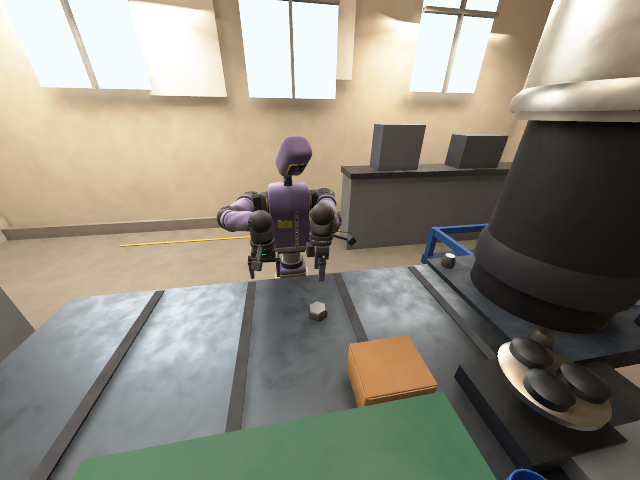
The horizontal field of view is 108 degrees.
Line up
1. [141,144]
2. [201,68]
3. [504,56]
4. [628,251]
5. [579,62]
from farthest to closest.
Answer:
[504,56], [141,144], [201,68], [628,251], [579,62]

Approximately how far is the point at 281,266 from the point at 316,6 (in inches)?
109.77

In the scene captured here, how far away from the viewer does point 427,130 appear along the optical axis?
3.31m

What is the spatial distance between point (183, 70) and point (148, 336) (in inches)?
114.35

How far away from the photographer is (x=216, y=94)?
2632mm

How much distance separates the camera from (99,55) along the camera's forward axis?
2297 millimetres

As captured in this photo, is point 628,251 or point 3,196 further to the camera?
point 3,196

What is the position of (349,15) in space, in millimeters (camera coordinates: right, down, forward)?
(316, -2404, 2510)

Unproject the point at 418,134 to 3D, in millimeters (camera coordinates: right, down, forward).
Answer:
(996, -1066, 2368)

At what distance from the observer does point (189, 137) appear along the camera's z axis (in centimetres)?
285.7

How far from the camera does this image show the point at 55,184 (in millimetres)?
2847

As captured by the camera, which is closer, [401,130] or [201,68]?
[401,130]

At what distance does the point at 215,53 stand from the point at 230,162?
1.12 meters

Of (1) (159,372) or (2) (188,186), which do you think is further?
(2) (188,186)

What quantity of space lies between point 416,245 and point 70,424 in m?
3.01

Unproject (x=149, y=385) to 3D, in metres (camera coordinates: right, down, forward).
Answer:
(-0.416, 0.355, 0.572)

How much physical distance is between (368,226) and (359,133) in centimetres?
136.4

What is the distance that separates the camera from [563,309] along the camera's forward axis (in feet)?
2.21

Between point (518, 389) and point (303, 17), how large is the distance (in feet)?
10.83

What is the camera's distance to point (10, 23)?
7.182ft

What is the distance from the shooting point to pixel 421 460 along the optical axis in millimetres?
190

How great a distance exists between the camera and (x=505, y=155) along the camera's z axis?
11.916ft

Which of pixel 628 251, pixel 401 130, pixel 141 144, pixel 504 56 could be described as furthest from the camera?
pixel 504 56
